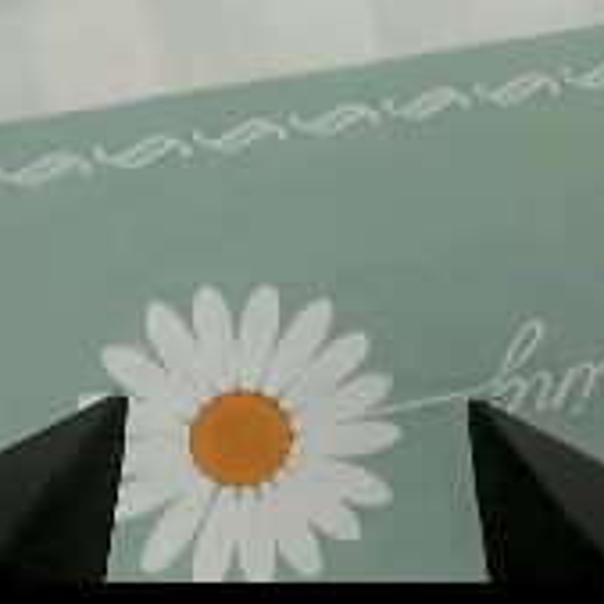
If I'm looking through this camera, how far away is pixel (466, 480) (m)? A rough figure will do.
0.34
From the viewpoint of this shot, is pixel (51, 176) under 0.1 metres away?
no
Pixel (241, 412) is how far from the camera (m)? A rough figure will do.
0.32
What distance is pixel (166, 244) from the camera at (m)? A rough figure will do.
0.31
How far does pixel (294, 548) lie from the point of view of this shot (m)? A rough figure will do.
0.33
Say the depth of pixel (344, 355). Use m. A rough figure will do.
0.32
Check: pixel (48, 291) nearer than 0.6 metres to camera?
yes
